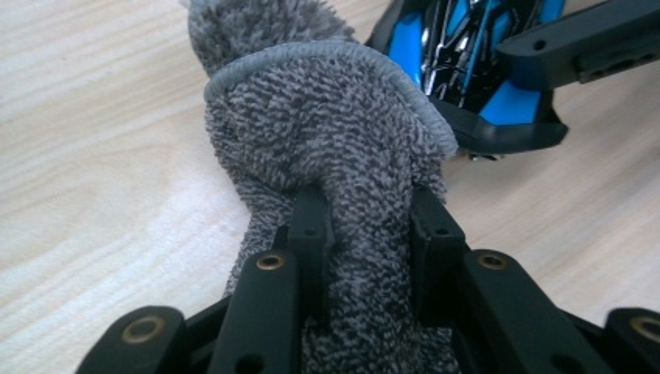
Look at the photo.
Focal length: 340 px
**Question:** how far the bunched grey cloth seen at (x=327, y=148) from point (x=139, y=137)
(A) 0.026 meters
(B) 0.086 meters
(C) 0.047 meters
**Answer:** (B) 0.086 meters

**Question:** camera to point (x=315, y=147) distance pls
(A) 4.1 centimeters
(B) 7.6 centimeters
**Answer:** (B) 7.6 centimeters

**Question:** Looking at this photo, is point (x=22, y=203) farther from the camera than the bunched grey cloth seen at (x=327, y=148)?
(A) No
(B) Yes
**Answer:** (B) Yes

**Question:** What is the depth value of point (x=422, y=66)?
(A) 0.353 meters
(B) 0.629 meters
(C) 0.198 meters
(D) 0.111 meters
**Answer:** (D) 0.111 meters

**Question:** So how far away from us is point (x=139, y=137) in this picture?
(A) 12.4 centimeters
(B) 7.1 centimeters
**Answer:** (A) 12.4 centimeters

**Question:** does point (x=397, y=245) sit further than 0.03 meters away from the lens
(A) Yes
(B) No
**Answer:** (A) Yes

